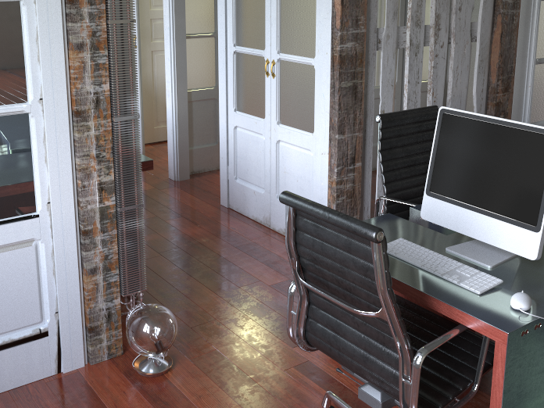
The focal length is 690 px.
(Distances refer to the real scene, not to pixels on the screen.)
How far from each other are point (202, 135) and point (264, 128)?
1434 mm

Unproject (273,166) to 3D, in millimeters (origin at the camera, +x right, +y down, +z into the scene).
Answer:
(8, -248, 4509)

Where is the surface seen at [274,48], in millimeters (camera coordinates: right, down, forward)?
(17, -966, 4246)

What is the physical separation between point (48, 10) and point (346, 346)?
1648mm

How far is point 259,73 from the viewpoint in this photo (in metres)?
4.47

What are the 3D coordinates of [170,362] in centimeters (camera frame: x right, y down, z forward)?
(-44, 68, 311)

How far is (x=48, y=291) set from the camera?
9.63ft

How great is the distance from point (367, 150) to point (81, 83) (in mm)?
1620

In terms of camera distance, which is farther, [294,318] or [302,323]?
[294,318]

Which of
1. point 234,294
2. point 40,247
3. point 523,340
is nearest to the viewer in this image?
point 523,340

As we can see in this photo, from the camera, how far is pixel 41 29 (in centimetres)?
259

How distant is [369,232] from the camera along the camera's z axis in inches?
73.2

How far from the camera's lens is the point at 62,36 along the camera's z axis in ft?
8.69

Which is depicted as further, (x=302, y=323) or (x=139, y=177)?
(x=139, y=177)

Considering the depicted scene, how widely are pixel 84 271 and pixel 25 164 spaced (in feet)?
1.77

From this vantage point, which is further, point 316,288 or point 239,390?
point 239,390

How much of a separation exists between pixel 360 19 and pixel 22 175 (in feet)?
5.79

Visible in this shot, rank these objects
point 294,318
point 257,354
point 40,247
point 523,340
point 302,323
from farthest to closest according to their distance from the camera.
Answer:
1. point 294,318
2. point 257,354
3. point 40,247
4. point 302,323
5. point 523,340

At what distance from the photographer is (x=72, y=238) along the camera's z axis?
9.57ft

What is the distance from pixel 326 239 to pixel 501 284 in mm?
590

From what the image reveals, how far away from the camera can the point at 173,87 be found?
543cm

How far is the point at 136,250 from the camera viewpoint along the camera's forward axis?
308 centimetres

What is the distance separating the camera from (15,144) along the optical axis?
2692 millimetres
